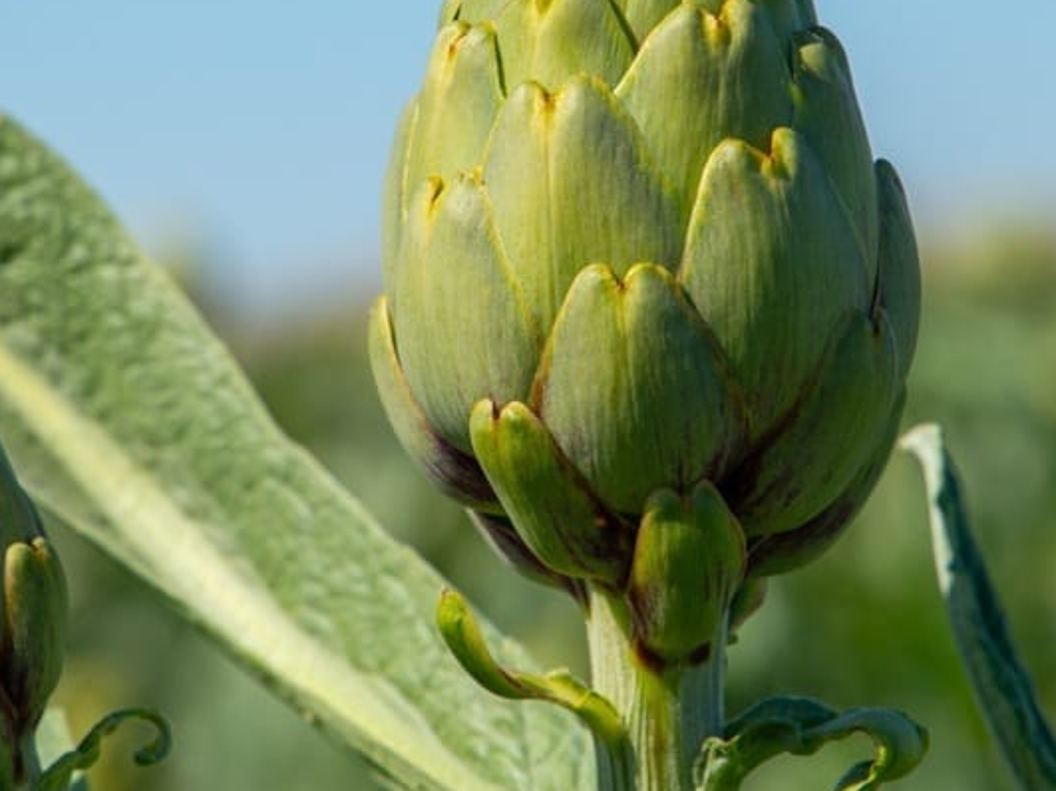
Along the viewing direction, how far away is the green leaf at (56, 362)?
60.4 cm

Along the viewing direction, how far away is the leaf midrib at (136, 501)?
59.5 cm

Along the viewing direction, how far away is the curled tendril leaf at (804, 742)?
49.6 cm

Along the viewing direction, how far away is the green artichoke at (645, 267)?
48.2 cm

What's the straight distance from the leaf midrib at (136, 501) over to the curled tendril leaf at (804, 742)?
14.7 cm

